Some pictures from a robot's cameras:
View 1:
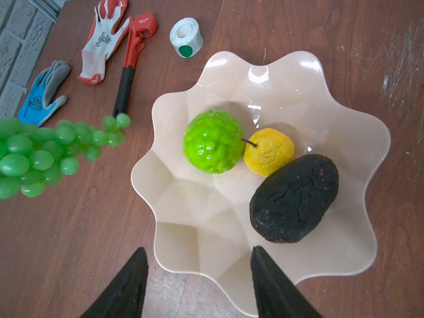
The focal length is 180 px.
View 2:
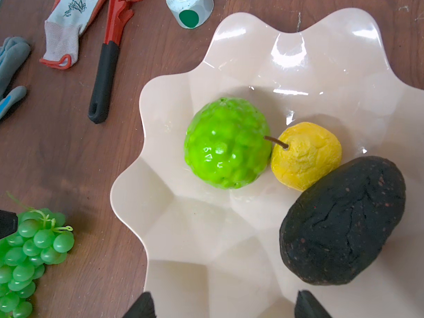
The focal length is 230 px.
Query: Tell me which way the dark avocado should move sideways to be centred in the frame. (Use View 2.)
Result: left
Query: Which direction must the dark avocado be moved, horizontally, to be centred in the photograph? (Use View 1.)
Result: left
